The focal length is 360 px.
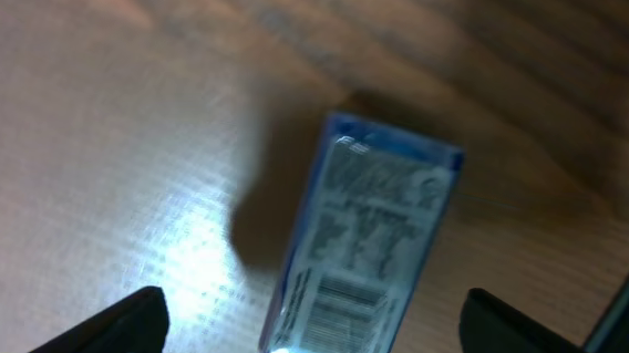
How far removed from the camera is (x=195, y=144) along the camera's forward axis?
12.0cm

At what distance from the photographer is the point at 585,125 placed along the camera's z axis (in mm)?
116

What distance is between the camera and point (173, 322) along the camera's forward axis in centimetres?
13.1

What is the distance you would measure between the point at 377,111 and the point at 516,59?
0.046 m

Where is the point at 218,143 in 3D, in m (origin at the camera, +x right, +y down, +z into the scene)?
(-0.032, -0.011, 0.120)

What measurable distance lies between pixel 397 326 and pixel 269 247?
0.049 metres

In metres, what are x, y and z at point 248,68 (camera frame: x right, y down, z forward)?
(-0.021, -0.035, 0.116)

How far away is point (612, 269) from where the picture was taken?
0.402ft

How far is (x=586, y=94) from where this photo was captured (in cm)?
11.4

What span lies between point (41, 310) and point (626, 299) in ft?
0.688

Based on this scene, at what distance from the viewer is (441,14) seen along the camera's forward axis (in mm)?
112

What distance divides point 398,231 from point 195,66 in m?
0.082

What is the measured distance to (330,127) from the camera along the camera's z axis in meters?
0.098

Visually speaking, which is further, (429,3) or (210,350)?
(210,350)

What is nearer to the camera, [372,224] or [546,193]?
[372,224]

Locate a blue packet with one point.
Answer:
(369,251)

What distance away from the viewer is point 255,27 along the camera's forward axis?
11.4cm
